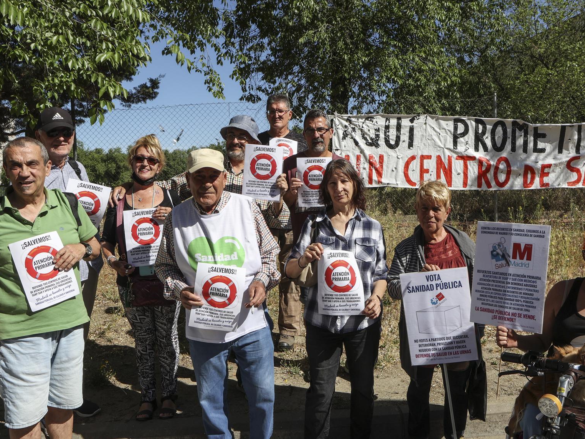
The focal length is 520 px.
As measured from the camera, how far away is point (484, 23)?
55.4ft

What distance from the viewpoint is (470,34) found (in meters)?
16.5

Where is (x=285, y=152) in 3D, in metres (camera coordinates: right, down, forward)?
(-0.05, -0.54, 4.27)

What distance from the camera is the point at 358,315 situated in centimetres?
311

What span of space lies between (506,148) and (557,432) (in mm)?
5839

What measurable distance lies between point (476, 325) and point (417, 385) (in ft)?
1.86

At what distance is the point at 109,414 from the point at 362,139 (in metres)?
4.73

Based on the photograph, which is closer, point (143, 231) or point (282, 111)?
point (143, 231)

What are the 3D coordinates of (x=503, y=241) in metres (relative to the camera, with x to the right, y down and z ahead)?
(1.15, 0.12, 2.78)

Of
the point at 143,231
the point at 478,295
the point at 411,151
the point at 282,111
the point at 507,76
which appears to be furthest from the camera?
the point at 507,76

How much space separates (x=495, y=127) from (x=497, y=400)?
14.6 ft

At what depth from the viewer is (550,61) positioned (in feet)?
71.2

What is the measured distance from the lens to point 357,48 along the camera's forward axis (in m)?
14.3

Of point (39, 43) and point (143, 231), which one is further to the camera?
point (39, 43)

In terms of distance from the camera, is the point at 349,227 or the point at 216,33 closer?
the point at 349,227

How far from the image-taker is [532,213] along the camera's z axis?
10.9 m

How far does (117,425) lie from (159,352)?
588 millimetres

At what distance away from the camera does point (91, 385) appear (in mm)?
4614

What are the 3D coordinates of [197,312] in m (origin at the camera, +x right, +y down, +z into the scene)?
(-0.52, 0.51, 2.91)

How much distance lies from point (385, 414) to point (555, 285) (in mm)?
1692

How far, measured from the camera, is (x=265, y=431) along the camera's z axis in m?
3.15

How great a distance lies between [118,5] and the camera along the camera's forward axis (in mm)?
6391

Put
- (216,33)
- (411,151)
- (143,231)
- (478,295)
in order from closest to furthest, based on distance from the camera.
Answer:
1. (478,295)
2. (143,231)
3. (411,151)
4. (216,33)
